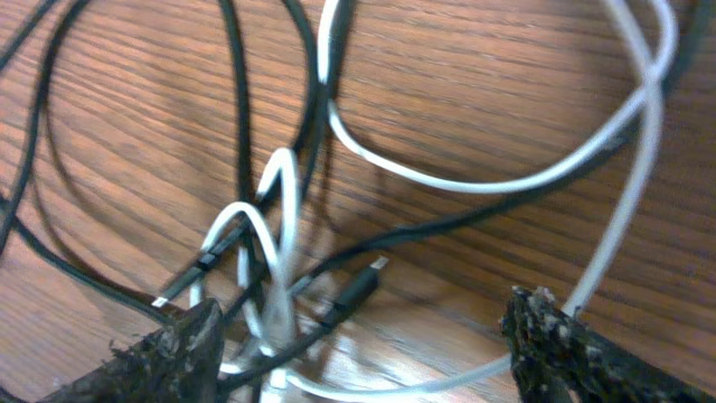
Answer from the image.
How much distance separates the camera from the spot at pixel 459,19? Relative to the camera, the spot at pixel 459,19 sits at a depth of 13.8 cm.
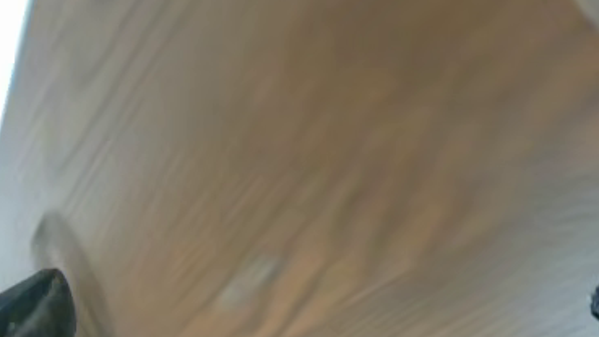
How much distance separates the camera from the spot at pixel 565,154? Relative to the camera, the spot at pixel 565,154 sits at a depth of 18.8 cm.
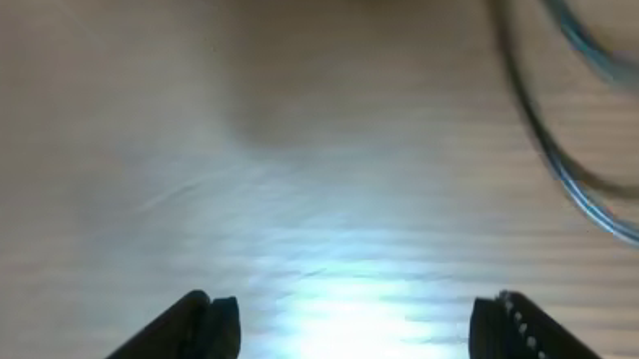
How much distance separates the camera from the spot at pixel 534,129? Relative to the camera, the spot at pixel 534,129 sits at a depth of 17.6 cm.
